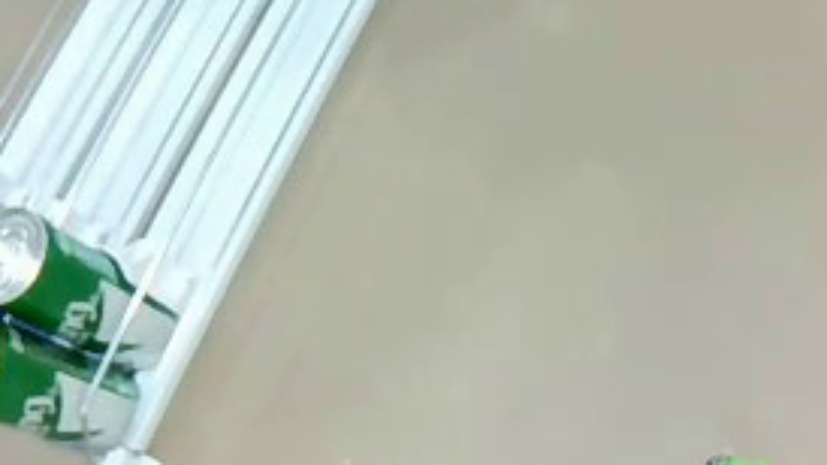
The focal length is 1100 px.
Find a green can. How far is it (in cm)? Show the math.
Position in the image: (64, 285)
Edge pixels: (48, 332), (89, 248)
Span in pixels = sqrt((89 - 48)^2 + (332 - 248)^2) = 93 px
True span ≈ 4.8 cm
Depth = focal length * true span / span in pixels = 1100 * 4.8 / 93 = 56.8 cm
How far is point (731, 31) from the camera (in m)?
0.593
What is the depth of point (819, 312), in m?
0.519
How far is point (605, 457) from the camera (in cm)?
52.5
